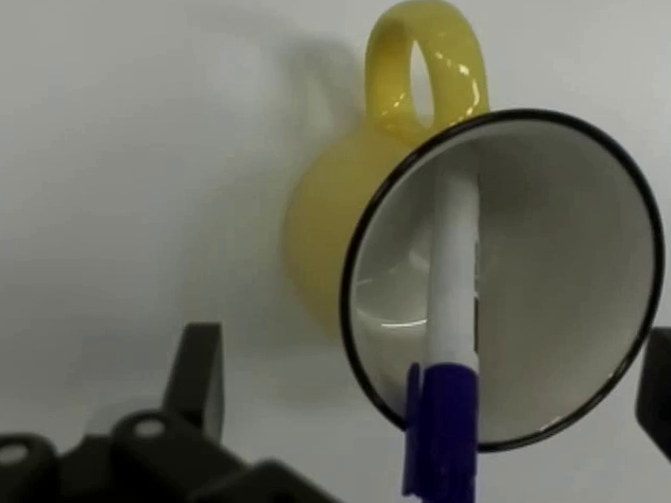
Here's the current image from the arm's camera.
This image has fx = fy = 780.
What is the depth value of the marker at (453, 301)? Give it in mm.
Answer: 229 millimeters
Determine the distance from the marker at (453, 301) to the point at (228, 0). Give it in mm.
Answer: 124 millimeters
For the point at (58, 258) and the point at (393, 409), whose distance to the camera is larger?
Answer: the point at (58, 258)
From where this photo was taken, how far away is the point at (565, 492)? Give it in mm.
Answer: 347 millimeters
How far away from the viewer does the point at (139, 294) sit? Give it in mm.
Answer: 272 millimeters
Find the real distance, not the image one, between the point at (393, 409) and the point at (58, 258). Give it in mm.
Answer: 127 millimeters
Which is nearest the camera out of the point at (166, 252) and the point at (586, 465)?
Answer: the point at (166, 252)
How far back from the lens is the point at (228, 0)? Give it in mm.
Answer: 259 millimeters
